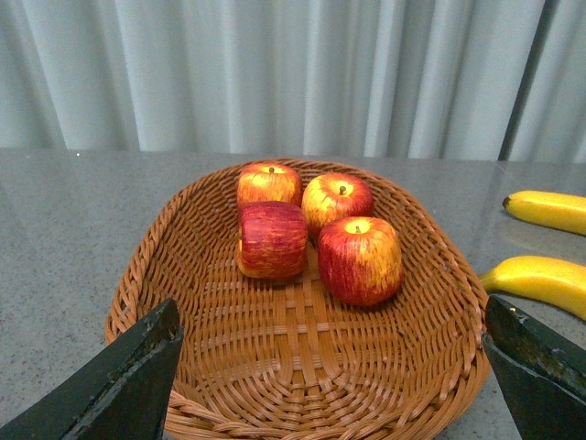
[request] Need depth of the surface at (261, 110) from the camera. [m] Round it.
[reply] 0.64 m
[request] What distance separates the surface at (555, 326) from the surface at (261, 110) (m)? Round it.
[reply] 0.52 m
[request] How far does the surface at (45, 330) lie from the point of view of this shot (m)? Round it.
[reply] 0.29 m
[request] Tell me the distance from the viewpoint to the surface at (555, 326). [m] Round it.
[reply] 0.30 m
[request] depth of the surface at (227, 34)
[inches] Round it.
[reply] 22 in
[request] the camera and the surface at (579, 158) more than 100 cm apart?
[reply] no
